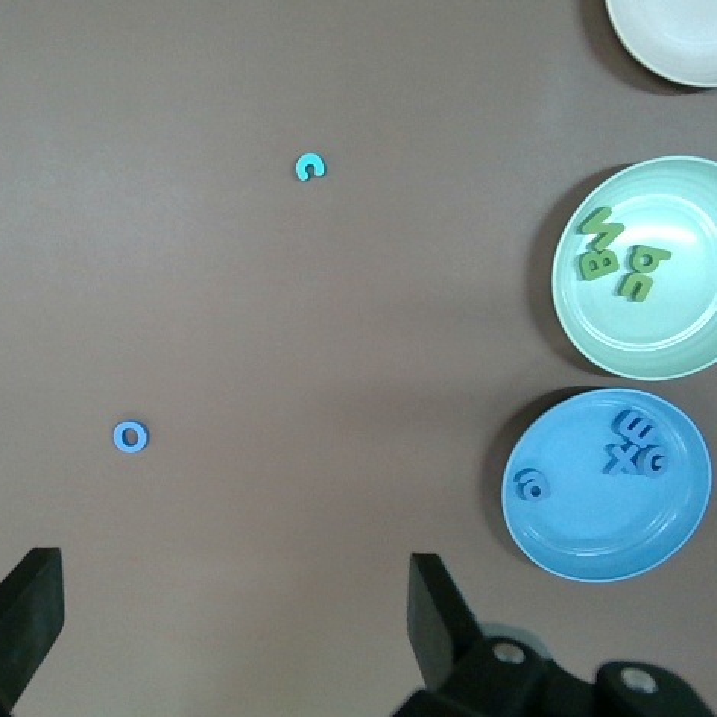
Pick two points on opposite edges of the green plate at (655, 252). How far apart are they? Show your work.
Actual span: about 19.5 cm
Edge pixels: (653, 160), (653, 379)
Span in pixels = 379 - 160 = 219 px
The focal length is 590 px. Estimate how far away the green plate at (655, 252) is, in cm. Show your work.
Distance from the camera = focal length * actual span / span in pixels = 590 * 19.5 / 219 = 52.5 cm
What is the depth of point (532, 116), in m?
0.52
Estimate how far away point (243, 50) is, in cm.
51.9
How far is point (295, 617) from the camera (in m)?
0.62
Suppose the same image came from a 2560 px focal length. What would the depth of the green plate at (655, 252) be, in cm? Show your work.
Distance from the camera = focal length * actual span / span in pixels = 2560 * 19.5 / 219 = 227.9 cm
